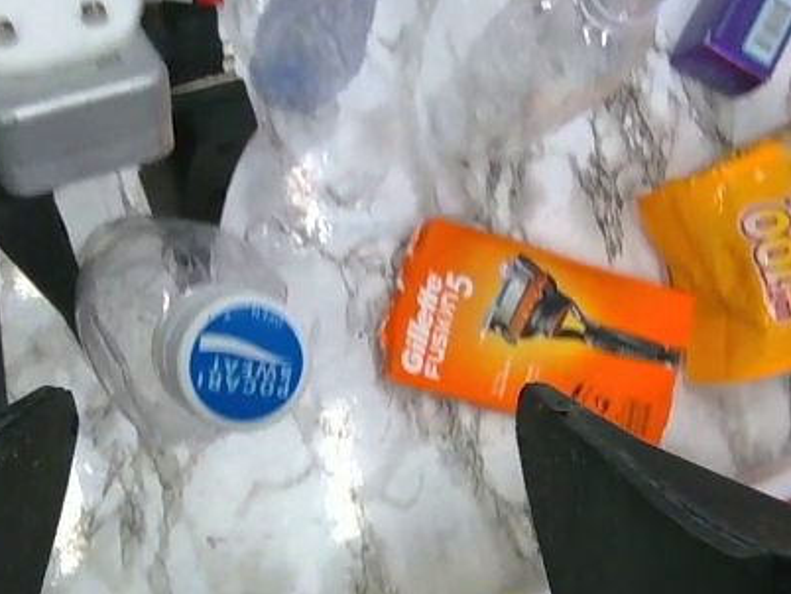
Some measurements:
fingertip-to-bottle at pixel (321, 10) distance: 24 centimetres
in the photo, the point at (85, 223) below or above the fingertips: above
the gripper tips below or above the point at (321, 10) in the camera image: below
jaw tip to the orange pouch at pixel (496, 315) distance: 33 centimetres
